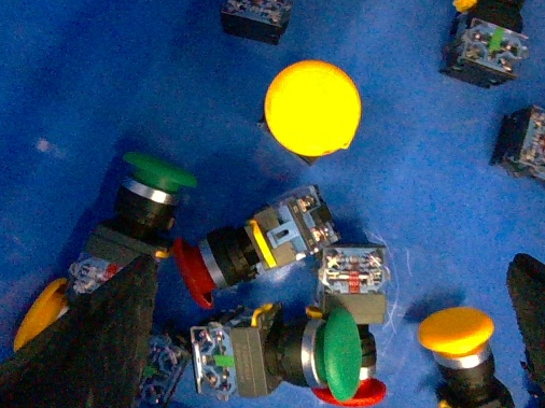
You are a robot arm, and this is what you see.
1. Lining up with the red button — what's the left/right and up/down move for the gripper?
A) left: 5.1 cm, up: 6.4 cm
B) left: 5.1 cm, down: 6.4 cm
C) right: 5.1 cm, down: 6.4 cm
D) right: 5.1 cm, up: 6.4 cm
B
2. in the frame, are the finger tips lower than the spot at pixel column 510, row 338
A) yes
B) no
B
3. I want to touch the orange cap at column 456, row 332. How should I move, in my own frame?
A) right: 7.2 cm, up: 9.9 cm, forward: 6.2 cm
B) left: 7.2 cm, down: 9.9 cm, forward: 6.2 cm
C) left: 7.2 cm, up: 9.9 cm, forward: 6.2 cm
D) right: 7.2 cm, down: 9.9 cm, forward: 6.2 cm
D
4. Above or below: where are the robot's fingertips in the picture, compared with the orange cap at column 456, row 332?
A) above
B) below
A
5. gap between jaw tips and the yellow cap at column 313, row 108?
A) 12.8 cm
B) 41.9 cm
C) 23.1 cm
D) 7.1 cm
D
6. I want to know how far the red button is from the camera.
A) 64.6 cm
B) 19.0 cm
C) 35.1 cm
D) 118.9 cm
B
